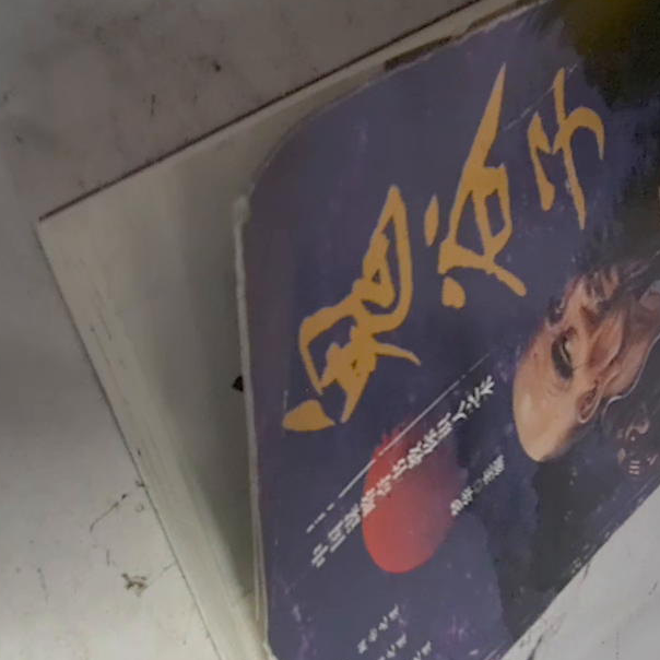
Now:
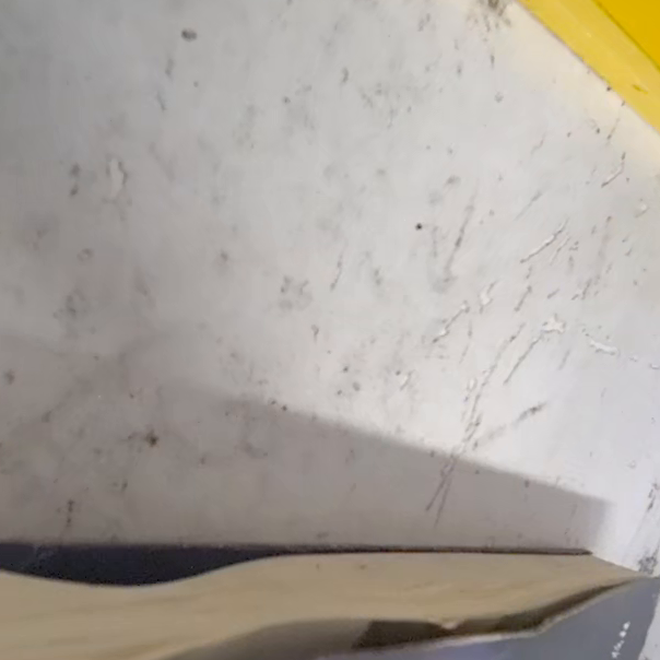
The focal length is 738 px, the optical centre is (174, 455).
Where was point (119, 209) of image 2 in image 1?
out of view
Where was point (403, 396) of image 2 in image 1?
hidden
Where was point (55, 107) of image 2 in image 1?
out of view
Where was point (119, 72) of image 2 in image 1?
out of view
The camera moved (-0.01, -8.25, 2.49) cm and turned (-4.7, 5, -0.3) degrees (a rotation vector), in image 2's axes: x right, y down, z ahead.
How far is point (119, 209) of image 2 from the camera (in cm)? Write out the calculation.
Match in image 1: out of view, so can't triangulate
Depth by eye: about 10.6 cm
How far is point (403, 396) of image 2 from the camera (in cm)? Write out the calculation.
Match in image 1: hidden, so can't triangulate
Depth by eye: about 15.1 cm
